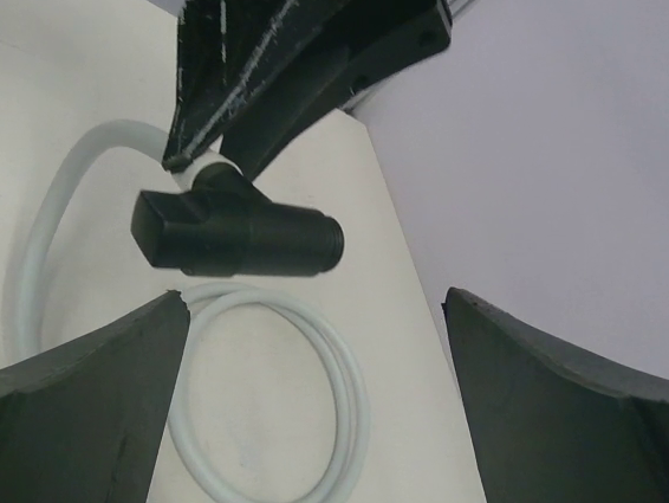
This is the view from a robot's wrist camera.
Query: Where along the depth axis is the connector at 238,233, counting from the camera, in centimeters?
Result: 13 centimeters
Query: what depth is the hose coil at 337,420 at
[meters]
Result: 0.49 meters
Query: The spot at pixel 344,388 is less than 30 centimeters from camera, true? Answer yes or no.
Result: no
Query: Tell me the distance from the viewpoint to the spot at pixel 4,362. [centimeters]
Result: 30 centimeters
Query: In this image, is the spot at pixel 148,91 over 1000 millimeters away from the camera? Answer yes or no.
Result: no
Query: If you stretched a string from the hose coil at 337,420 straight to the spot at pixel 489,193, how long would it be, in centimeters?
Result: 43 centimeters
